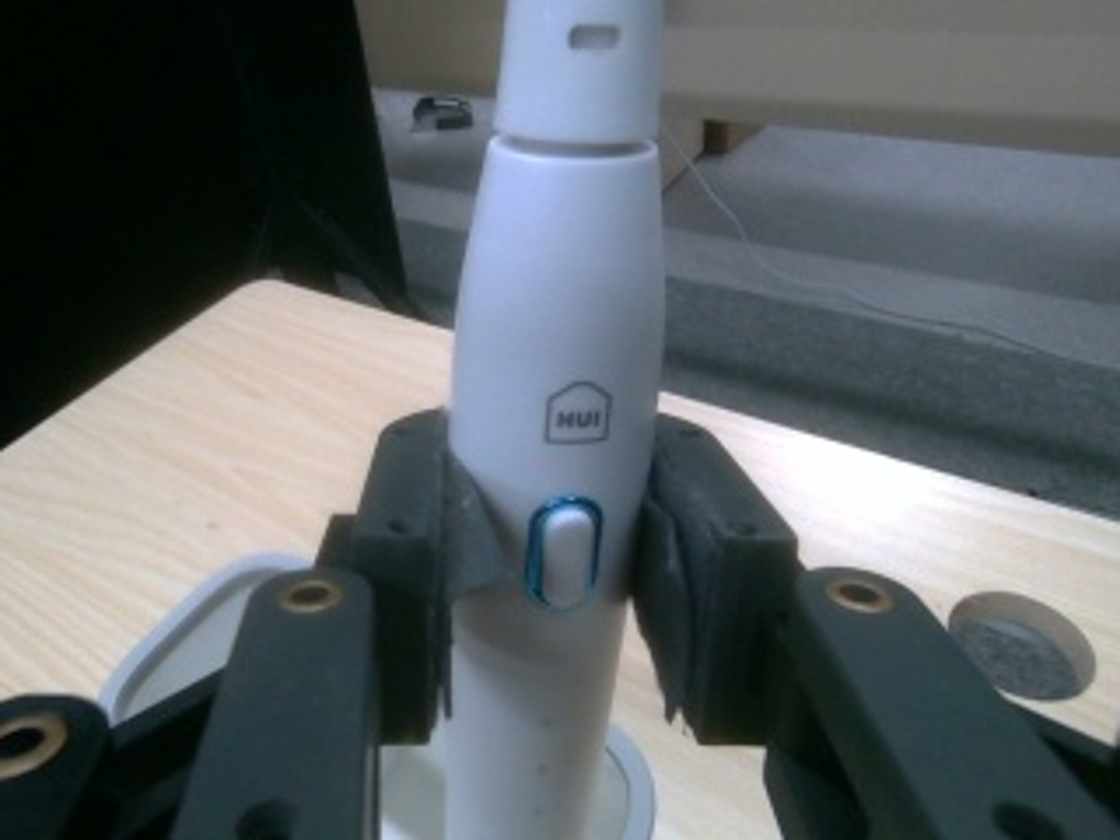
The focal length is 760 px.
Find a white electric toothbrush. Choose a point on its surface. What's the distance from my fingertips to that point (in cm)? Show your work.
Where the fingertips would meet: at (527, 464), depth ≈ 11.2 cm
White electric toothbrush: at (558, 330), depth ≈ 8.1 cm
Forward = object depth - fingertip depth = 8.1 - 11.2 = -3.1 cm
Right of the fingertips ≈ 0.1 cm
Down from the fingertips ≈ -1.6 cm
Distance = √(forward² + right² + down²) = √((-3.1)² + 0.1² + (-1.6)²) = 3.5 cm
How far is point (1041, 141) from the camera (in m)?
1.233
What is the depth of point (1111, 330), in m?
1.365
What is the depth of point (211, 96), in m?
1.237
